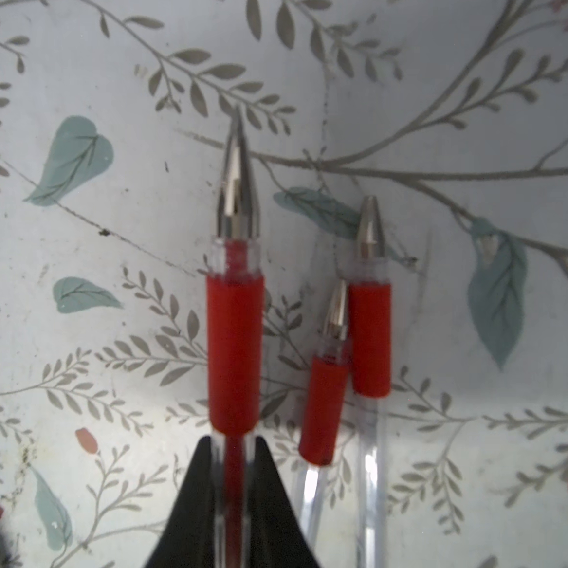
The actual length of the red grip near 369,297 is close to 0.030 m.
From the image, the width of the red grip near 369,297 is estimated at 0.010 m.
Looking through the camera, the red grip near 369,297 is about 0.088 m away.
